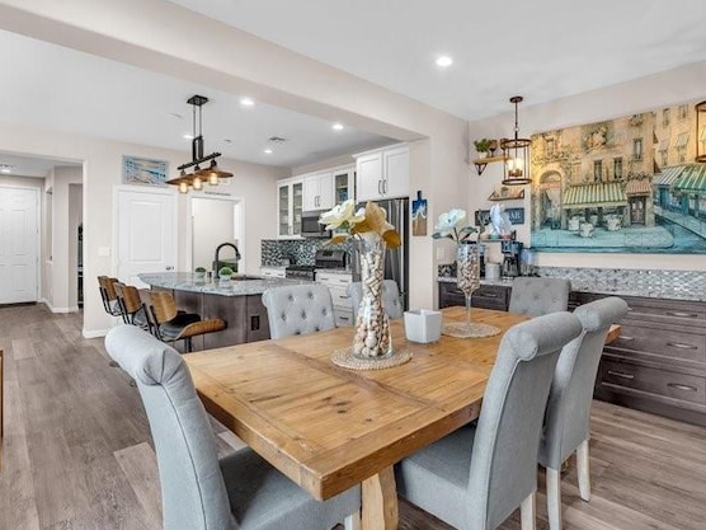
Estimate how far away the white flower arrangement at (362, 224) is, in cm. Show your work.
Edge pixels: (319, 222), (397, 230)
Physical size ≈ 32.3 cm
Size in the image = sqrt((397 - 319)^2 + (230 - 222)^2) = 78 px
Focal length ≈ 410 px
Distance from the camera = focal length * physical size / size in the image = 410 * 32.3 / 78 = 169.8 cm
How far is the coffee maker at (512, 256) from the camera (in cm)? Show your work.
Edge pixels: (512, 239), (512, 277)
Physical size ≈ 38.8 cm
Size in the image = 277 - 239 = 38 px
Distance from the camera = focal length * physical size / size in the image = 410 * 38.8 / 38 = 418.6 cm
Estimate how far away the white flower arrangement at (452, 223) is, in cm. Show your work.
Edge pixels: (433, 230), (479, 230)
Physical size ≈ 23.7 cm
Size in the image = 479 - 433 = 46 px
Distance from the camera = focal length * physical size / size in the image = 410 * 23.7 / 46 = 211.2 cm
